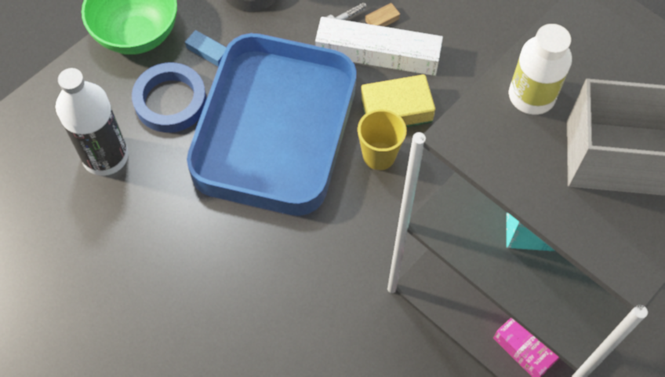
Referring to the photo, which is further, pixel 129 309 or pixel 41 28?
pixel 41 28

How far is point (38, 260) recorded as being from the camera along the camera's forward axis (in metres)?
1.271

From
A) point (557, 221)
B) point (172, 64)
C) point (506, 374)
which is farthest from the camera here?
point (172, 64)

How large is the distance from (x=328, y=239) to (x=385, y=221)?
8.4 centimetres

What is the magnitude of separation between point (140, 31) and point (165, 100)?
0.132 m

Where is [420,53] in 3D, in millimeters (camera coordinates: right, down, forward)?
(131, -200, 1376)

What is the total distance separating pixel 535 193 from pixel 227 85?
0.661 m

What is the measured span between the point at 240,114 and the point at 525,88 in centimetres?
60.0

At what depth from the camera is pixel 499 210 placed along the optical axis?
3.519 ft

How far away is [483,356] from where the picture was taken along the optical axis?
3.950 ft

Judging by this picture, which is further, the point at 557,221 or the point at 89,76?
the point at 89,76

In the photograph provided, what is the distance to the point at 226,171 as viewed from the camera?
1329 mm

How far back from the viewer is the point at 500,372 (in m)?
1.194

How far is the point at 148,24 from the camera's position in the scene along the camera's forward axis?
4.730 feet

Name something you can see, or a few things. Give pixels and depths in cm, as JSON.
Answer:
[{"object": "cup", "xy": [381, 136], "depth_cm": 133.8}, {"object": "bottle", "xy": [541, 70], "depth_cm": 83.3}]

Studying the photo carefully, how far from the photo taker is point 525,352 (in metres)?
1.175

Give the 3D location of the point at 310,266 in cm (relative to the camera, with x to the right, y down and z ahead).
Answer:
(-3.1, 10.7, 126.8)

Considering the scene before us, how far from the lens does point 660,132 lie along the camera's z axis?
882 mm
